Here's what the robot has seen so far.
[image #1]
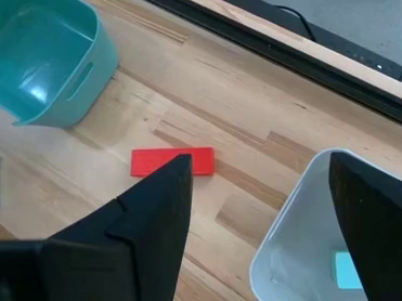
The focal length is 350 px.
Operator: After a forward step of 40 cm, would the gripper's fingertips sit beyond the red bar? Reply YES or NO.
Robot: YES
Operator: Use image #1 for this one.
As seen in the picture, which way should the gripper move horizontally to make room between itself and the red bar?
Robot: right
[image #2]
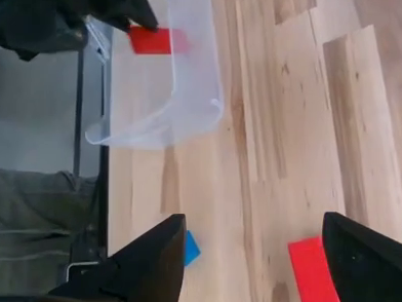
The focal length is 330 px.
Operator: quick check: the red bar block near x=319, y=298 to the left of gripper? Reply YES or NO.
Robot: NO
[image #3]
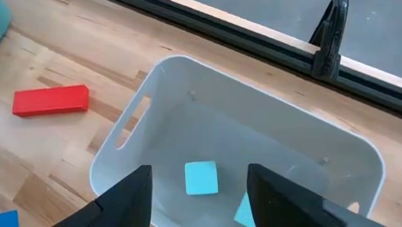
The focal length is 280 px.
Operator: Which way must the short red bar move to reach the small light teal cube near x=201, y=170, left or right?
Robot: right
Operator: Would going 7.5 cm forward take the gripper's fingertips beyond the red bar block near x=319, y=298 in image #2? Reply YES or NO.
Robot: NO
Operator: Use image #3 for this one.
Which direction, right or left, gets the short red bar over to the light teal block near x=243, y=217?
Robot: right
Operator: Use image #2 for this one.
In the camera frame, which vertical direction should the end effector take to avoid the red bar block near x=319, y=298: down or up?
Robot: up
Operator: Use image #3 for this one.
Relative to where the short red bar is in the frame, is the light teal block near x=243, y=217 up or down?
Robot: down
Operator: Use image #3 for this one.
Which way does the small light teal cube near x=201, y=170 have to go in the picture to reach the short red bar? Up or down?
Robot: up
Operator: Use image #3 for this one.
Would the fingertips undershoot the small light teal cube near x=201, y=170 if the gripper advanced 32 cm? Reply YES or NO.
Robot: NO
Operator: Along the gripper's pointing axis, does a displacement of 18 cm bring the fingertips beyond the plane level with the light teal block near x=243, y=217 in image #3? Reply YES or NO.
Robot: YES
